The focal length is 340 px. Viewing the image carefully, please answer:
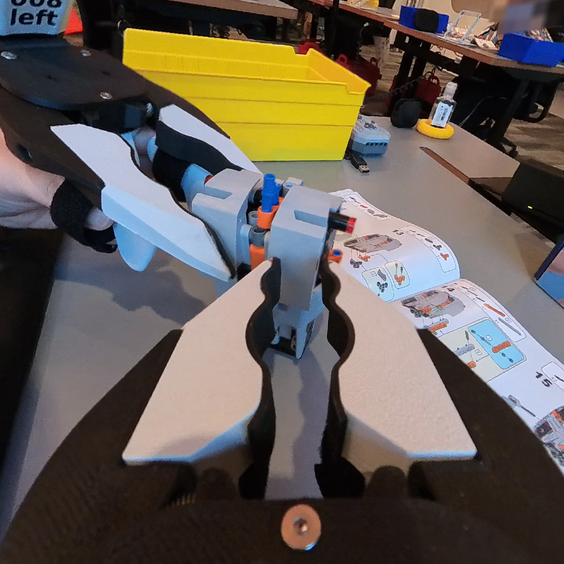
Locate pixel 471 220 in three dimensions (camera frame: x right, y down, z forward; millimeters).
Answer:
(234, -75, 404)

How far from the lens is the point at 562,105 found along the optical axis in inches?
174.33

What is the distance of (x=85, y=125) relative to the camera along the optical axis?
17.1cm

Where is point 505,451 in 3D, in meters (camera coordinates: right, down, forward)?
(0.042, 0.032, 0.060)

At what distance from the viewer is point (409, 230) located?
338 mm

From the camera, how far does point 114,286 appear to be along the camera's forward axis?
27.0 centimetres

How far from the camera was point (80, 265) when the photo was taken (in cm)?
28.4

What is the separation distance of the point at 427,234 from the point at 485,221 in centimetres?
13.7

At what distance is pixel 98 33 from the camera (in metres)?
1.665

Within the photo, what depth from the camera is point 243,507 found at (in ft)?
0.172

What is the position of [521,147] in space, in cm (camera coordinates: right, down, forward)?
(219.8, -123.1, 299.1)

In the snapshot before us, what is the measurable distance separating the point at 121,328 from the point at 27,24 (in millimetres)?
170

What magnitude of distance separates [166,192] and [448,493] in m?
0.154

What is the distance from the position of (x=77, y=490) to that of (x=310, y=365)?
7.03 inches

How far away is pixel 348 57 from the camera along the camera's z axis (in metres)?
3.385

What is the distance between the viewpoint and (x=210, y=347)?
3.53 inches

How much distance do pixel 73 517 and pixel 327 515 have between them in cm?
4.1
